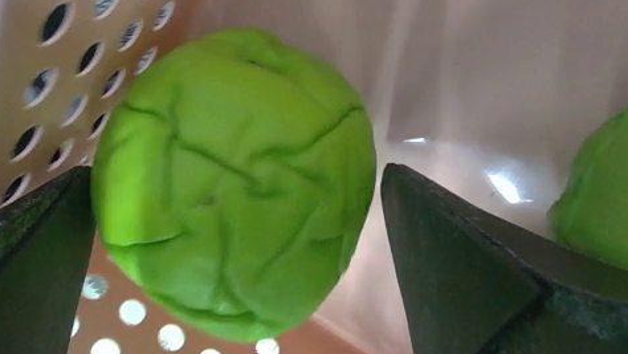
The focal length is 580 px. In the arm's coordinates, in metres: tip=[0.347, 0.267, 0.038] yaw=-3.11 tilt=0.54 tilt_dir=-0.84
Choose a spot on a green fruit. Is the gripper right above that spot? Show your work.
Green fruit: at (235, 163)
Where the gripper would land: (239, 177)
Error right in the image ≈ 0.008 m
Error up in the image ≈ 0.020 m
Image right, in the arm's axes = (cos(yaw), sin(yaw)) = (cos(-3.11), sin(-3.11)) = (-1.000, -0.032)
Image up, in the arm's axes = (-sin(yaw), cos(yaw)) = (0.032, -1.000)
Move = error right × image right + error up × image up = 0.008 × (-1.000, -0.032) + 0.020 × (0.032, -1.000) = (-0.007, -0.020) m
Goal = tip + move = (0.347, 0.267) + (-0.007, -0.020) = (0.340, 0.247) m
Distance to move = √((-0.007)² + (-0.020)²) = 0.021 m
Lined up (within 0.02 m)? 0.021 ≥ 0.02, so no
